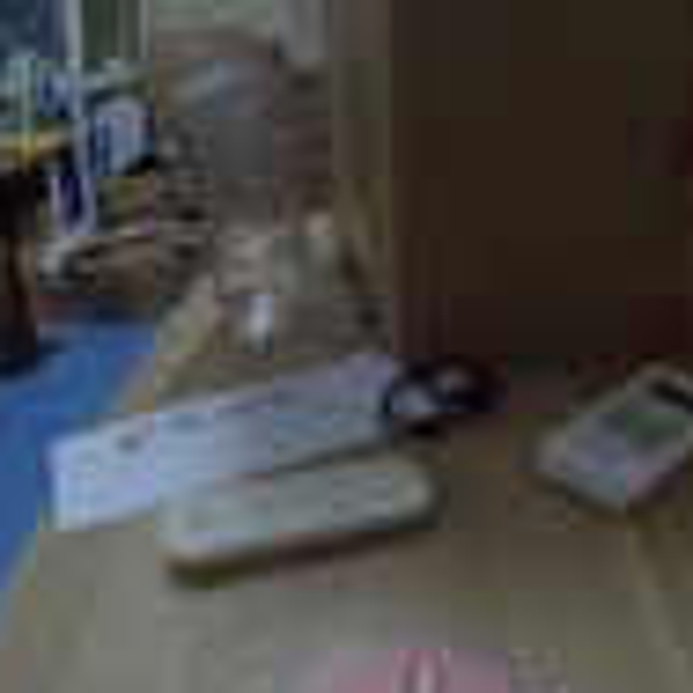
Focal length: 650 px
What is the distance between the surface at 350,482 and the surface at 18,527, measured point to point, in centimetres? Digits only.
146.6

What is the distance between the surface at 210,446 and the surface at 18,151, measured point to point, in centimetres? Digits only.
272.2

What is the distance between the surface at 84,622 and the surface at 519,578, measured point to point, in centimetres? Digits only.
18.2

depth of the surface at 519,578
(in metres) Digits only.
0.242

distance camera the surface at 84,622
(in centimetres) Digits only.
23.4

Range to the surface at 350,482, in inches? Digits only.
11.3

